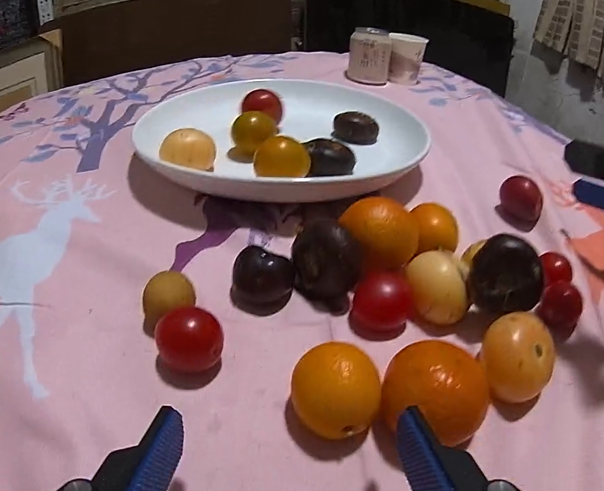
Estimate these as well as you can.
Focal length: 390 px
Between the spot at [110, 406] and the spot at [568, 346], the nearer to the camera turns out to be the spot at [110, 406].
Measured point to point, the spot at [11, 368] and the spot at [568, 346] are 30.8cm apart.
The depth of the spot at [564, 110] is 138.6cm.
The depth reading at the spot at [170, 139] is 27.3cm.
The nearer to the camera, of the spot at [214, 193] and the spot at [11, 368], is the spot at [11, 368].
